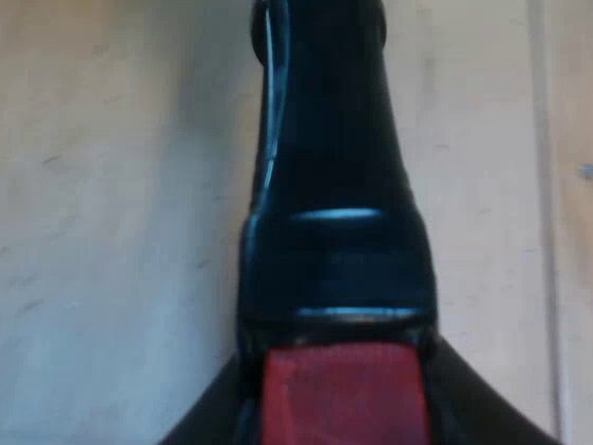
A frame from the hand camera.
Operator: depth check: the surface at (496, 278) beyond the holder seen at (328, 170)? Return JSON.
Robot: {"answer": true}
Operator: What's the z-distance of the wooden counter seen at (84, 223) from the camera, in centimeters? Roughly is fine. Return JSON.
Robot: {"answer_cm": 23}
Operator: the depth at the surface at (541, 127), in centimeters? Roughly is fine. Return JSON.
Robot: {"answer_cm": 26}
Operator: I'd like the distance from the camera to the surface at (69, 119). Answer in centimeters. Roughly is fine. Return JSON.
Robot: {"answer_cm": 24}
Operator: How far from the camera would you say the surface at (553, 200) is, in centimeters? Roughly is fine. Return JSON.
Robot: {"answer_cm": 25}
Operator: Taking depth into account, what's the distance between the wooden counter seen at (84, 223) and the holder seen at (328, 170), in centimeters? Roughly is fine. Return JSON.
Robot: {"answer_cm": 15}
